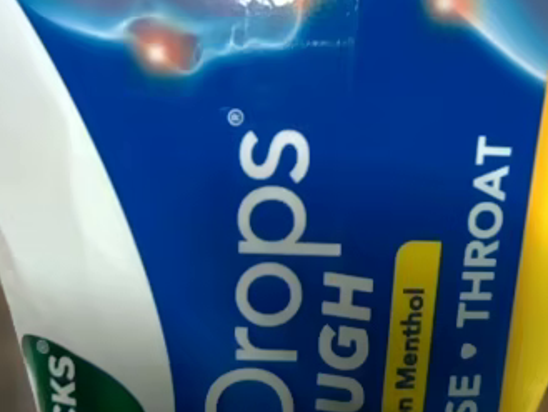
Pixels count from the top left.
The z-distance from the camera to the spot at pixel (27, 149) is 6.1 cm.
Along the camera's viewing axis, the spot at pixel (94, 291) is 6.3 cm out.
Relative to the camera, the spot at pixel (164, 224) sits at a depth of 6.2 cm.
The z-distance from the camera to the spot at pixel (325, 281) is 6.3 cm.
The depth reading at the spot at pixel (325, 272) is 6.3 cm.
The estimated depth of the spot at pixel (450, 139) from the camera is 6.0 cm.
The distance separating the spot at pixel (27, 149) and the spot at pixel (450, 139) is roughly 4.7 cm.
